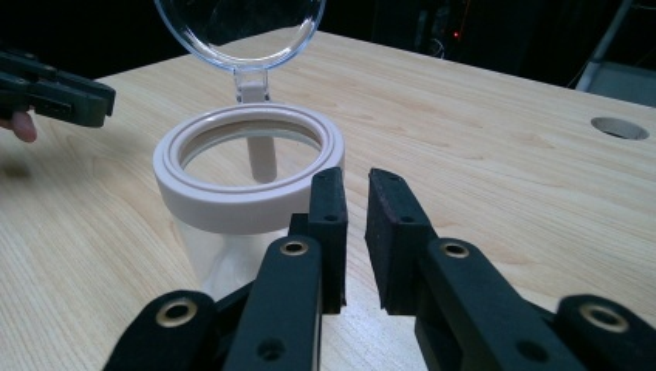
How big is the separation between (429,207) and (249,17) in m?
0.171

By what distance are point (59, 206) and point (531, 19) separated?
5.248 feet

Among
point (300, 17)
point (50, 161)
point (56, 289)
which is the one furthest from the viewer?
point (50, 161)

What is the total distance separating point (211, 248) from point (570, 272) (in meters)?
0.206

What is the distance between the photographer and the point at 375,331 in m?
0.172

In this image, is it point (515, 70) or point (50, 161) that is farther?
point (515, 70)

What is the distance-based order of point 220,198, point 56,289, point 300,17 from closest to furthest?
point 220,198 → point 300,17 → point 56,289

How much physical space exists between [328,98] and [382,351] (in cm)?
29.7

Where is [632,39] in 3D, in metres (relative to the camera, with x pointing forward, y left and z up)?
(1.230, -1.118, 0.536)

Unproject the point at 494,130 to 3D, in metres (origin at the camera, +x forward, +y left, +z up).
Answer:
(0.338, -0.168, 0.055)

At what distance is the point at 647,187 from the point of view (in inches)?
10.48

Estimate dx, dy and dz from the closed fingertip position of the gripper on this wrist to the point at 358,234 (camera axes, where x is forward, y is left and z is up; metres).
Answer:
(0.113, -0.012, -0.026)

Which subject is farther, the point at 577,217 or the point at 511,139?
the point at 511,139

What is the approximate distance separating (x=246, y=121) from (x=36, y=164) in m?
0.241

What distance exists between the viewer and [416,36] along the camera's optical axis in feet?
4.881

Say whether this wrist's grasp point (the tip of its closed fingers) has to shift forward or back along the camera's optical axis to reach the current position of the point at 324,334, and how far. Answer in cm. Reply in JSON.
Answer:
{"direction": "forward", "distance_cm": 5.8}

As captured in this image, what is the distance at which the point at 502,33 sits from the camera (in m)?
1.438

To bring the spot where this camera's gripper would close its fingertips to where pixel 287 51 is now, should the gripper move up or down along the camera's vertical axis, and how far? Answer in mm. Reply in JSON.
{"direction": "up", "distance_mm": 72}

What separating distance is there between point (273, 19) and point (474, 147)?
0.225 m

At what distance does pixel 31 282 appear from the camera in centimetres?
19.3

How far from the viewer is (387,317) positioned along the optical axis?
0.178 meters

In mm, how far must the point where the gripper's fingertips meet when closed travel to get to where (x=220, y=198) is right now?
45

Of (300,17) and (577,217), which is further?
(577,217)

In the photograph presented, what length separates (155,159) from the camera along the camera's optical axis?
0.131 meters

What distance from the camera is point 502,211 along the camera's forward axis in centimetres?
24.4

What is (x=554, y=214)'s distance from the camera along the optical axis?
0.242m

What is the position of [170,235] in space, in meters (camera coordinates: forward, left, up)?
(0.222, 0.104, -0.034)
